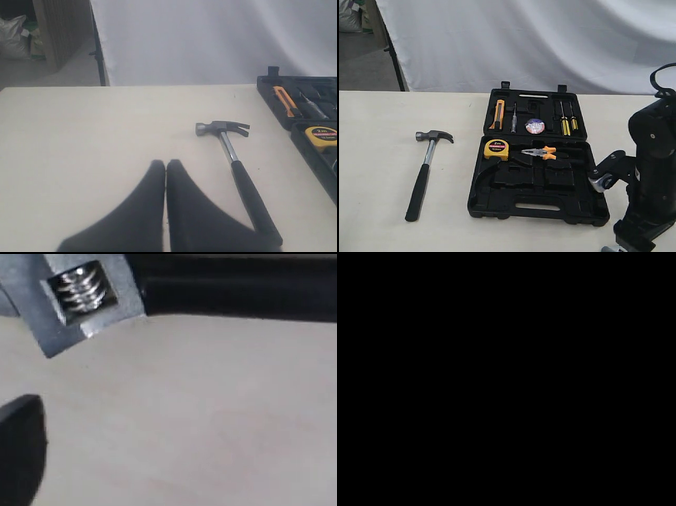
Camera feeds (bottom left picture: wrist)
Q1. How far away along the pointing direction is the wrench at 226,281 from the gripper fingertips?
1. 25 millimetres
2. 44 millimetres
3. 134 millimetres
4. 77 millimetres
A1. 2.

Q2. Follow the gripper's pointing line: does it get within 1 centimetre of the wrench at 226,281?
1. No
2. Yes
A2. 1.

